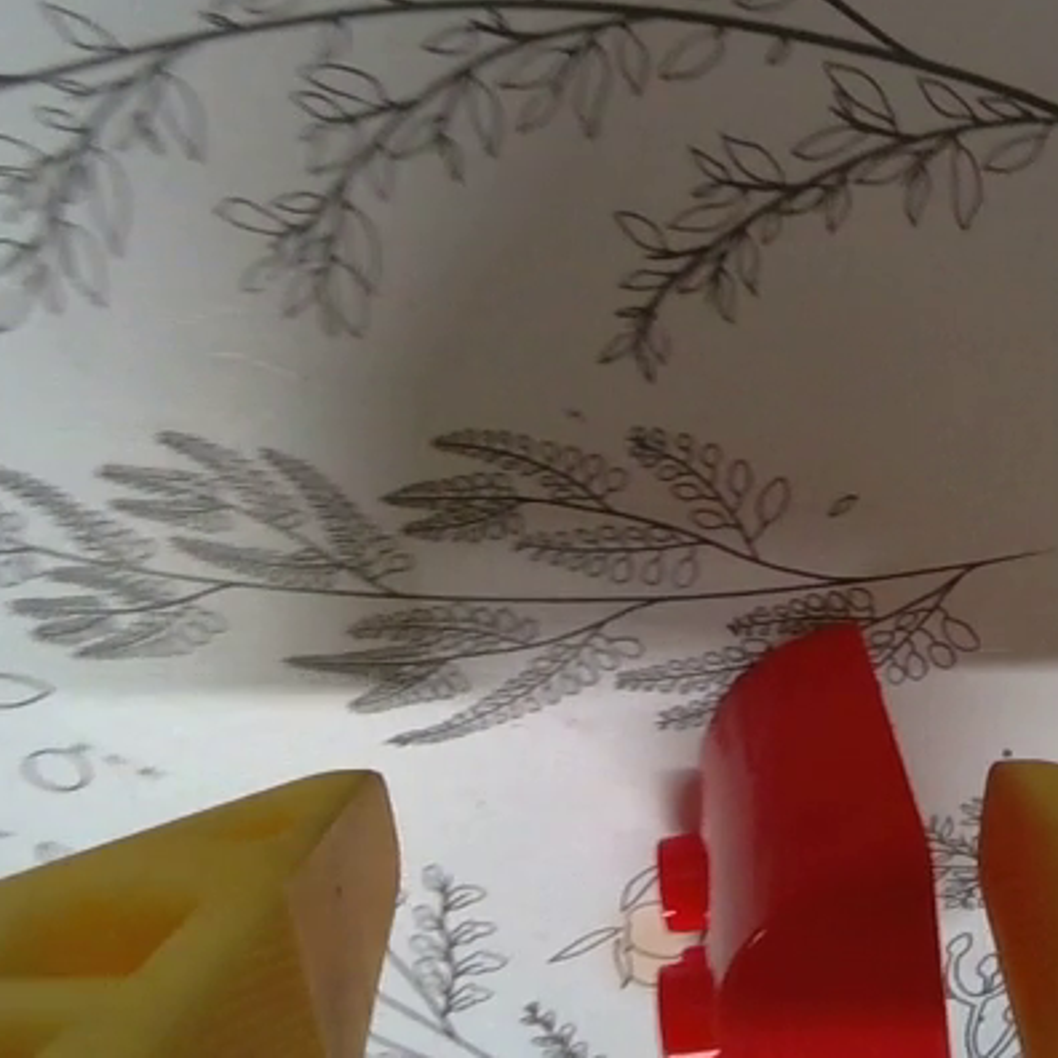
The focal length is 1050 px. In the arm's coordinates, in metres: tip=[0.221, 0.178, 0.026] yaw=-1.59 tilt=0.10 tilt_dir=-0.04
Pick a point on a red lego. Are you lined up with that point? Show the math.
Red lego: pixel (802, 877)
Where the gripper would land: (686, 705)
Gap right in the picture ≈ 0.009 m
Gap up in the picture ≈ -0.002 m
Picture right, in the arm's axes = (cos(yaw), sin(yaw)) = (cos(-1.59), sin(-1.59)) = (-0.019, -1.000)
Picture up, in the arm's axes = (-sin(yaw), cos(yaw)) = (1.000, -0.019)
Move = gap right × picture right + gap up × picture up = 0.009 × (-0.019, -1.000) + (-0.002) × (1.000, -0.019) = (-0.002, -0.009) m
Goal = tip + move = (0.221, 0.178) + (-0.002, -0.009) = (0.219, 0.169) m
Length of the move = √((-0.002)² + (-0.009)²) = 0.009 m
Lined up (within 0.02 m)? 0.009 < 0.02, so yes
